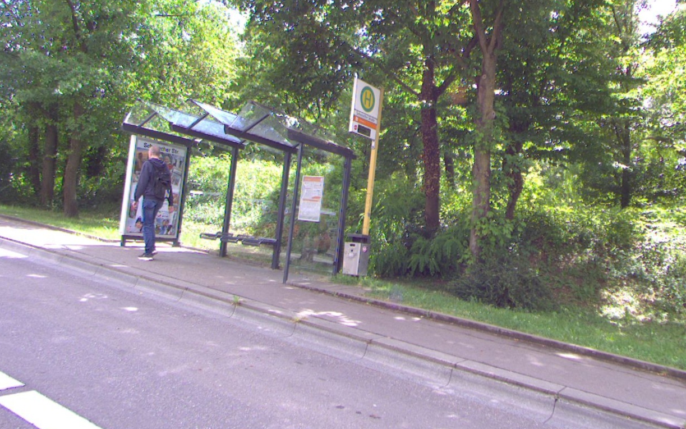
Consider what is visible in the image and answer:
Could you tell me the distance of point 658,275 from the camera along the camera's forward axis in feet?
36.3

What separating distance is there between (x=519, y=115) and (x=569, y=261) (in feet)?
11.6

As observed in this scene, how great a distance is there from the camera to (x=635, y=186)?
18.9 m

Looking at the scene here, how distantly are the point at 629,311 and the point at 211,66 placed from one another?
18309 mm

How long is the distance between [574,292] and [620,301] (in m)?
0.88

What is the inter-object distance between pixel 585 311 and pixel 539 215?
4.92 metres

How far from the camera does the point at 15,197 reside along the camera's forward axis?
20.8 metres

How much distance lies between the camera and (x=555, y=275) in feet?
38.1

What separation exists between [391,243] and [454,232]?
1.52 metres

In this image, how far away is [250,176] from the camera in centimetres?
2082

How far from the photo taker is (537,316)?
9.20 meters

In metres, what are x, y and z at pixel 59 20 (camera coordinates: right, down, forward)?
(-7.86, -5.24, 16.47)

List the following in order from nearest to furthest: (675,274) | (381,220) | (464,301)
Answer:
(464,301)
(675,274)
(381,220)

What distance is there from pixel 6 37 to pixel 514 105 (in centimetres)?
1321

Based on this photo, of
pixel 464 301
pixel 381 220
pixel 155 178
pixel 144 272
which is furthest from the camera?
pixel 381 220

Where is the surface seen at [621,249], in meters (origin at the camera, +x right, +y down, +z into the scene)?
(6.58, 0.81, 12.41)

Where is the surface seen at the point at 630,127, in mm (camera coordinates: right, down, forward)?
(10866, -3176, 19822)

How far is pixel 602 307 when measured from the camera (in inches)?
403

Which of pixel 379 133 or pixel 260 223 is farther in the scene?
pixel 260 223

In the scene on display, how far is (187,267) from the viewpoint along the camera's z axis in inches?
381

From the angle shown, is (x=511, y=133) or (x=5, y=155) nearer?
(x=511, y=133)

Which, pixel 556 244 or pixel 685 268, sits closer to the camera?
pixel 685 268

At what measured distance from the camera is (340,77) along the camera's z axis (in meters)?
14.5
